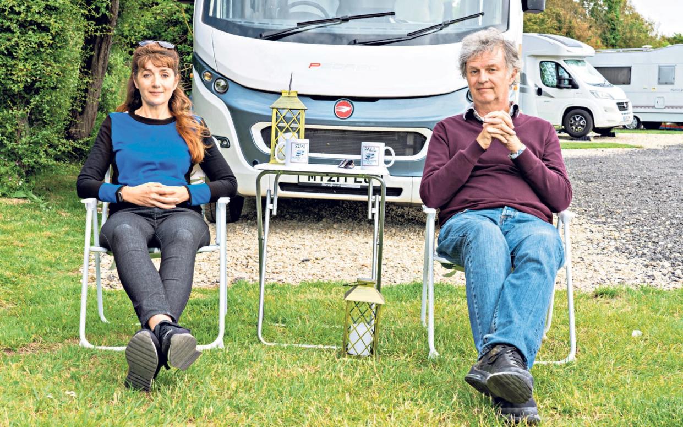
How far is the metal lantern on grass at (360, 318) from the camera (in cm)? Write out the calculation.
Edge pixels: (364, 279), (362, 357)
Real span ≈ 33.2 cm
Apparent span = √((364 - 362)² + (357 - 279)²) = 78 px
Focal length ≈ 770 px
Distance from the camera = focal length · real span / apparent span = 770 · 33.2 / 78 = 327.7 cm
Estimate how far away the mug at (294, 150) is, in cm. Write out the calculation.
Edge pixels: (297, 138), (297, 164)
Real span ≈ 11.9 cm
Apparent span = 164 - 138 = 26 px
Distance from the camera = focal length · real span / apparent span = 770 · 11.9 / 26 = 352.4 cm
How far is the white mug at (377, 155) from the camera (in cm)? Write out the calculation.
Edge pixels: (360, 155), (395, 155)
Real span ≈ 15.9 cm
Apparent span = 395 - 360 = 35 px
Distance from the camera = focal length · real span / apparent span = 770 · 15.9 / 35 = 349.8 cm
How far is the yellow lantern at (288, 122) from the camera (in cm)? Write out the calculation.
Edge pixels: (284, 89), (283, 162)
Real span ≈ 36.7 cm
Apparent span = √((284 - 283)² + (162 - 89)²) = 73 px
Distance from the camera = focal length · real span / apparent span = 770 · 36.7 / 73 = 387.1 cm
